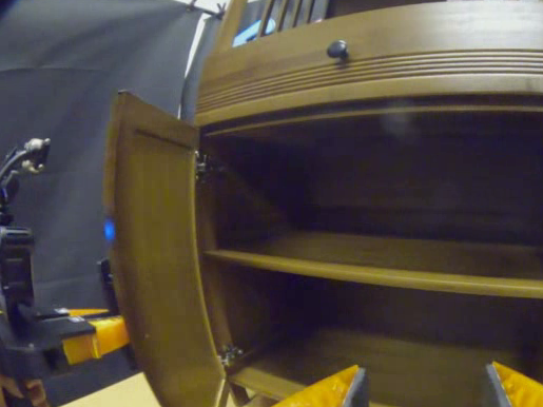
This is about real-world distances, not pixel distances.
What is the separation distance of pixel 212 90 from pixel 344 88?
0.324ft

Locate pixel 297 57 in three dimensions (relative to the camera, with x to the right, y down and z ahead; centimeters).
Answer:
(0.6, -8.3, 15.7)

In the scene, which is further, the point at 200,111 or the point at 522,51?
the point at 200,111

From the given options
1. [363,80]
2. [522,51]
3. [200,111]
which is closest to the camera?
[522,51]

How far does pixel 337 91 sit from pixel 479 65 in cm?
6.0

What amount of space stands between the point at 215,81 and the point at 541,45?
176mm

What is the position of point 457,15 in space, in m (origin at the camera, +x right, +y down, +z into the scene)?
(0.064, -0.093, 0.105)

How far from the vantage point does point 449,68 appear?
105 mm

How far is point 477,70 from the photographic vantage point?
98 millimetres

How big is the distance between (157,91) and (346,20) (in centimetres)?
43.3

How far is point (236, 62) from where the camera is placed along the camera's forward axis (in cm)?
18.9

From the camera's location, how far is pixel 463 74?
102 millimetres

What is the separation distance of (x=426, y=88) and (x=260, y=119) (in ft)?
0.294

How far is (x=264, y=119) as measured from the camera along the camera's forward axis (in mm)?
174

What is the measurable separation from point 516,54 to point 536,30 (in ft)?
0.057

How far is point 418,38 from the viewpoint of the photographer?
11.5cm

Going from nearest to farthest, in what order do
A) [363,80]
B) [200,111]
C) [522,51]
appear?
[522,51]
[363,80]
[200,111]

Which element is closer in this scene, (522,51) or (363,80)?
(522,51)

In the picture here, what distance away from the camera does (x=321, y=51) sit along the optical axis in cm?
14.7

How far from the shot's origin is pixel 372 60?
127 mm

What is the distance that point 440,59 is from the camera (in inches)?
4.24

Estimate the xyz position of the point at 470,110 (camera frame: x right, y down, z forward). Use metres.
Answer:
(0.069, -0.042, 0.104)
